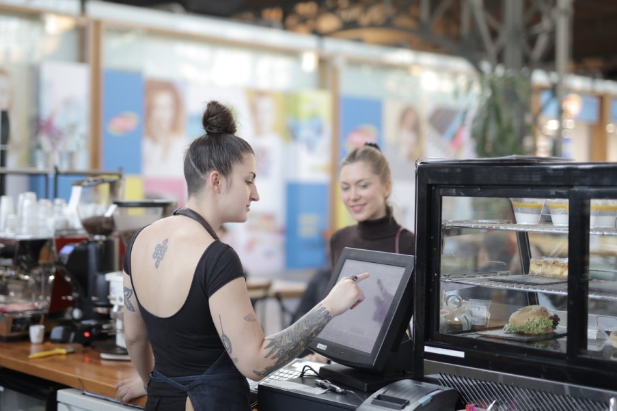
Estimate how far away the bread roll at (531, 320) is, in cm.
226.2
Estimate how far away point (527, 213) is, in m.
2.238
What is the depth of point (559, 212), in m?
2.124
